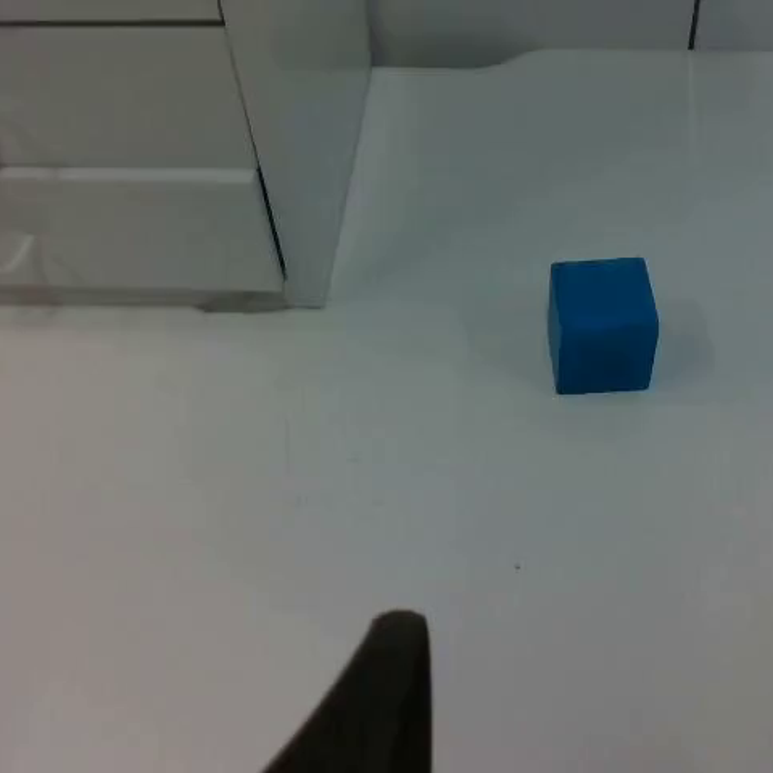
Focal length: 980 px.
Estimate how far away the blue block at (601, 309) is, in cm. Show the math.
Physical size ≈ 6.9 cm
Endpoints: (599, 260), (606, 393)
Size in pixels = √((606 − 599)² + (393 − 260)²) = 133 px
Depth = focal length × physical size / size in pixels = 980 × 6.9 / 133 = 50.8 cm
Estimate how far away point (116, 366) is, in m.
0.537
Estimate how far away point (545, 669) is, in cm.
41.5
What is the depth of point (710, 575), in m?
0.442
